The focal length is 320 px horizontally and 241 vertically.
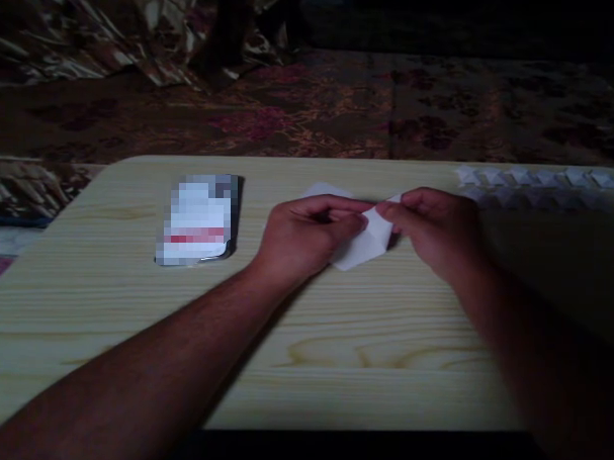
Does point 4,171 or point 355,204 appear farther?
point 4,171

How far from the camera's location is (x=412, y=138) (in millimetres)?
786

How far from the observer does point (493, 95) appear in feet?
2.96

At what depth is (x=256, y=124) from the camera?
85.7 centimetres

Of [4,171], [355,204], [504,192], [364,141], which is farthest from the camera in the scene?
[4,171]

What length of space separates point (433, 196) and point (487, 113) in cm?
81.6

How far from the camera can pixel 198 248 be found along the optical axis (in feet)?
1.25

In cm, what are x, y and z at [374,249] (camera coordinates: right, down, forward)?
(6.7, 2.5, 31.7)

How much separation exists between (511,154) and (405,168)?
0.47 metres

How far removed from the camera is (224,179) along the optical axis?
46.2 centimetres

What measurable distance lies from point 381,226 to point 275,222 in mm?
100

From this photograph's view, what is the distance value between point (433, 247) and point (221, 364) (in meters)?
0.20

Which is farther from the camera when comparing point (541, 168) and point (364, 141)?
point (364, 141)

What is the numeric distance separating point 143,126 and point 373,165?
2.357ft

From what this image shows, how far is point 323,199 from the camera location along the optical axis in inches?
11.51

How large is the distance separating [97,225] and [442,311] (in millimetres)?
415

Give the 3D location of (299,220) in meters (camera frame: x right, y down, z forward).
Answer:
(-0.006, -0.012, 0.286)

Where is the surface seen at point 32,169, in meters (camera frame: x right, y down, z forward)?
(-0.633, -0.194, 0.834)

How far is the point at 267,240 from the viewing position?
0.947 feet

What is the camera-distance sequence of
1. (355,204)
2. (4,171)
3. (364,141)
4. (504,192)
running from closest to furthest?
1. (355,204)
2. (504,192)
3. (364,141)
4. (4,171)

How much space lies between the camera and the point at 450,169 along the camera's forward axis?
43.5cm

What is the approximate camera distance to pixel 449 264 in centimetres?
26.0
